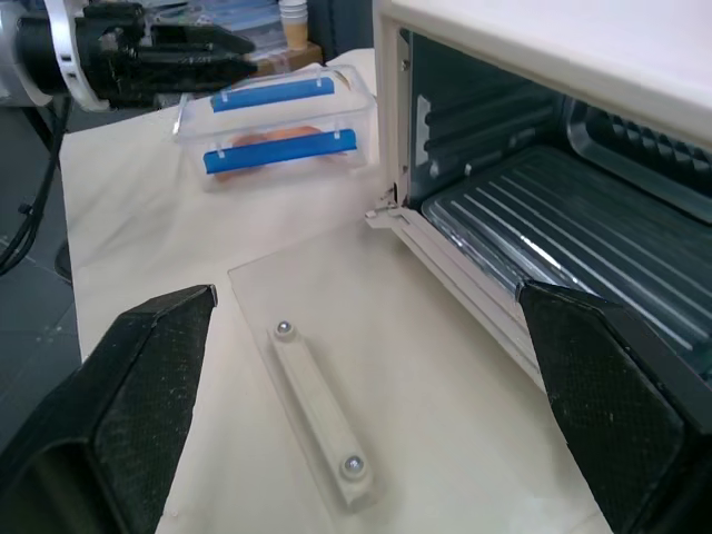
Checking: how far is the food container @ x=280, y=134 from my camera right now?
16.8 inches
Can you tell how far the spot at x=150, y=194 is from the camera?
18.2 inches
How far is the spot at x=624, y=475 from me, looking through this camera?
2.6 inches
